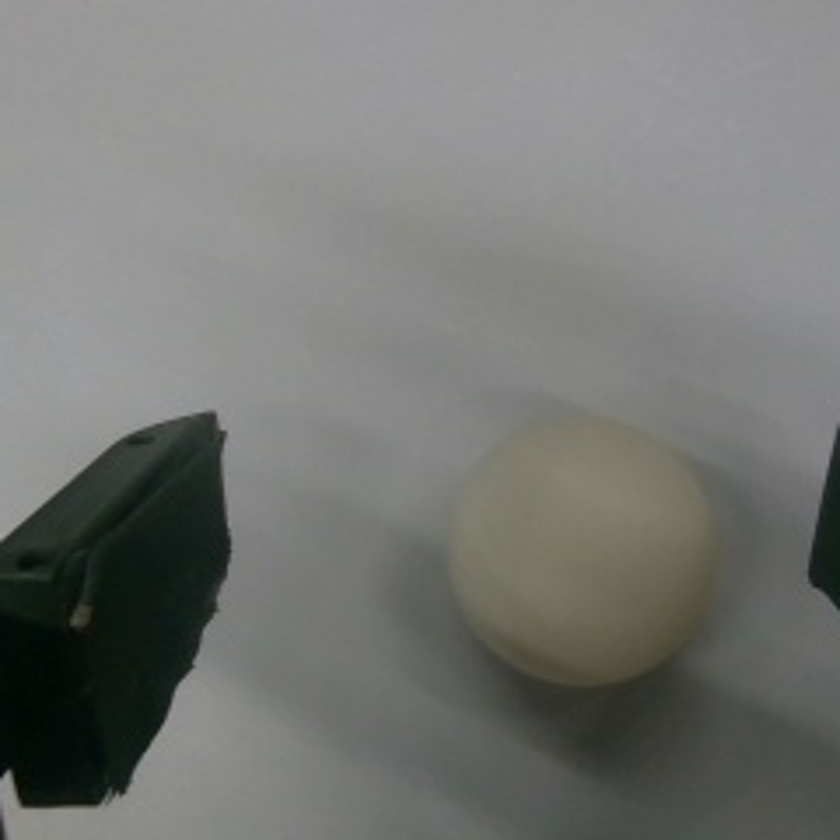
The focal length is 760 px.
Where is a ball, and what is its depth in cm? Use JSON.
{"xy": [586, 554], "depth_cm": 10.1}
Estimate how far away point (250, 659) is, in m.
0.134
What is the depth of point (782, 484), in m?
0.140
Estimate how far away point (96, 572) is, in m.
0.065
